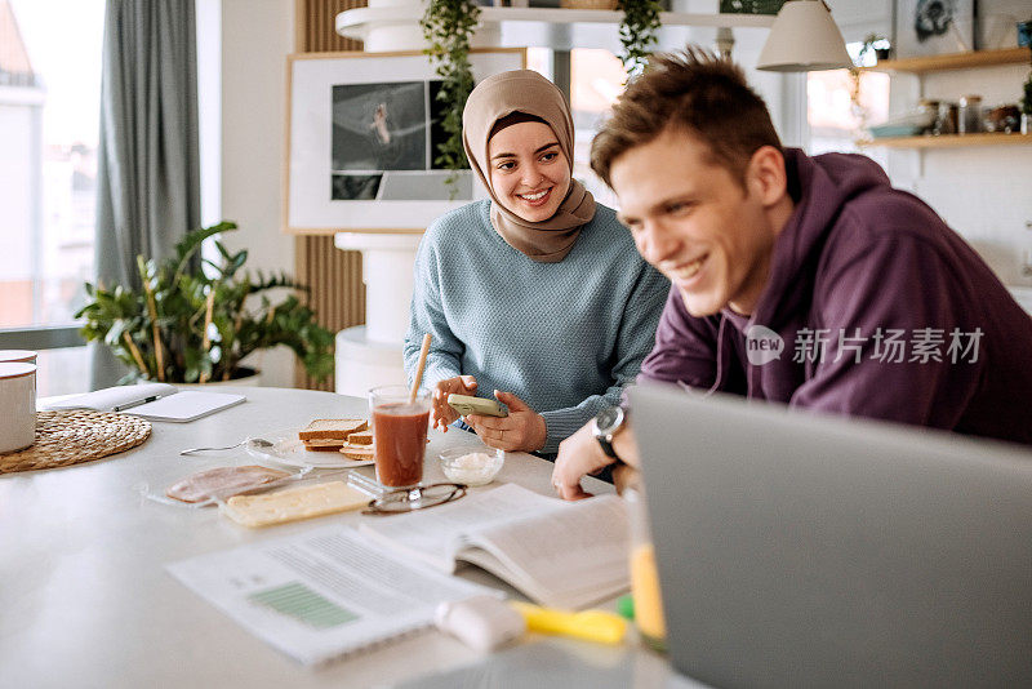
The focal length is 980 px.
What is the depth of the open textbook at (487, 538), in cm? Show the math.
Edge pixels: (360, 528), (629, 555)
Real size ≈ 30.5 cm
Size in the image = √((629 - 360)² + (555 - 528)²) = 270 px
Distance = focal length · real size / size in the image = 980 · 30.5 / 270 = 110.7 cm
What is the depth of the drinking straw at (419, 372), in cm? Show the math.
Edge pixels: (428, 333), (412, 402)
Real size ≈ 11.2 cm
Size in the image = √((428 - 412)² + (402 - 333)²) = 71 px
Distance = focal length · real size / size in the image = 980 · 11.2 / 71 = 154.6 cm
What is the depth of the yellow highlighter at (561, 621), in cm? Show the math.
Edge pixels: (511, 606), (628, 624)
Real size ≈ 11.5 cm
Size in the image = √((628 - 511)² + (624 - 606)²) = 118 px
Distance = focal length · real size / size in the image = 980 · 11.5 / 118 = 95.5 cm
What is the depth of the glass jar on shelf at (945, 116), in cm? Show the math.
Edge pixels: (944, 101), (944, 135)
Real size ≈ 15.0 cm
Size in the image = 135 - 101 = 34 px
Distance = focal length · real size / size in the image = 980 · 15.0 / 34 = 432.4 cm
